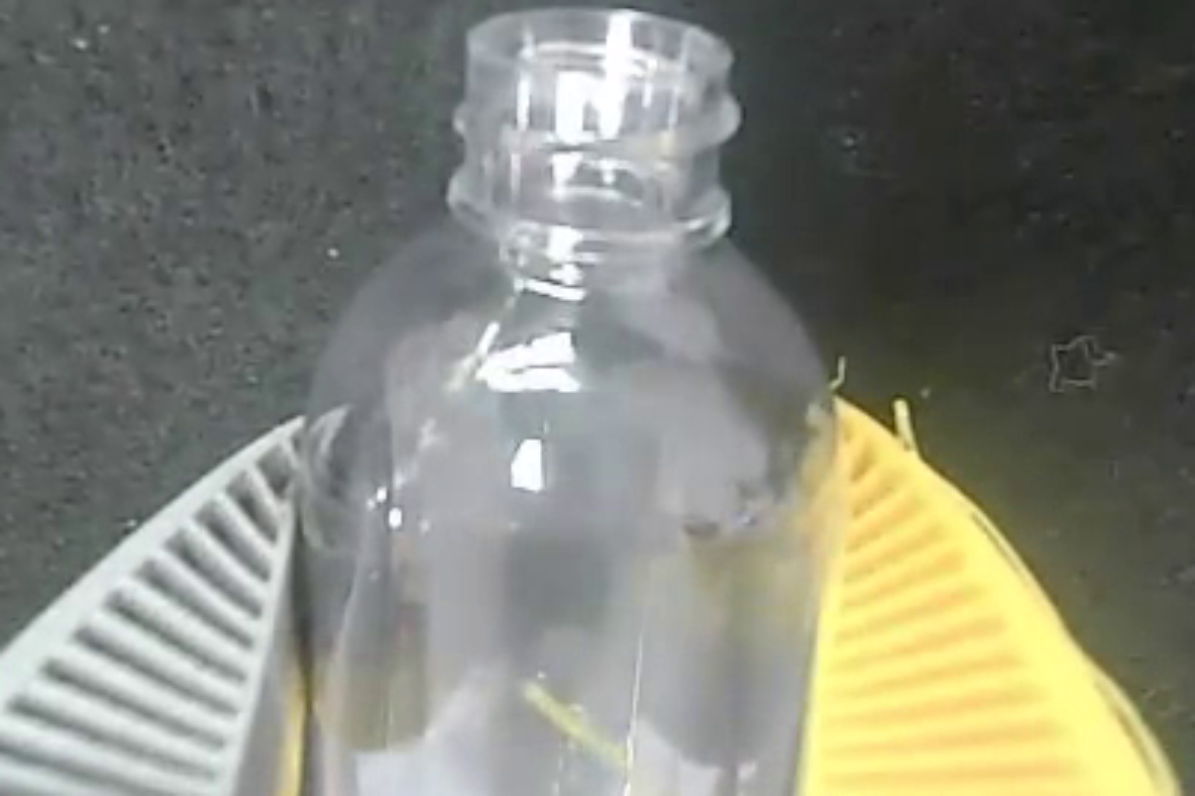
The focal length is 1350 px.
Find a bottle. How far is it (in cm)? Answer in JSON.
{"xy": [572, 503], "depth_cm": 10.0}
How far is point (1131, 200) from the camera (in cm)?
13.3
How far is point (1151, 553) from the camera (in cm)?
14.9
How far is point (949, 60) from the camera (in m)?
0.128
